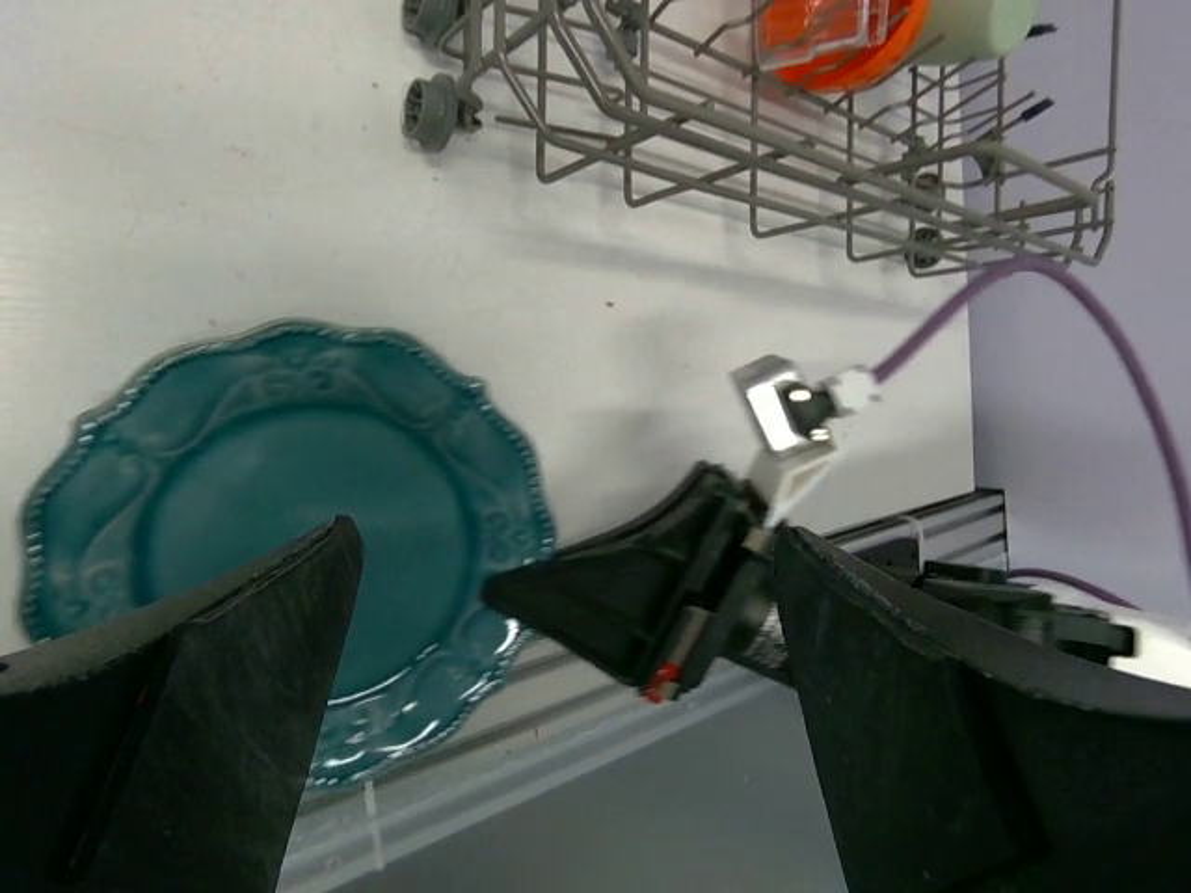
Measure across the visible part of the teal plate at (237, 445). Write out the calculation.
Physical size ~ 21.0 cm
Opposite edges: (87, 415), (516, 647)
Size in pixels = sqrt((516 - 87)**2 + (647 - 415)**2) = 488 px
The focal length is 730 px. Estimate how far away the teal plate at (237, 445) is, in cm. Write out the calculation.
Depth = focal length * physical size / size in pixels = 730 * 21.0 / 488 = 31.4 cm
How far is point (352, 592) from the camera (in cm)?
14.5
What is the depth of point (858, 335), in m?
0.604
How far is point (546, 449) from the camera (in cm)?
41.8
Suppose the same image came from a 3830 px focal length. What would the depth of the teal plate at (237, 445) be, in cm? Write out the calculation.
Depth = focal length * physical size / size in pixels = 3830 * 21.0 / 488 = 164.8 cm
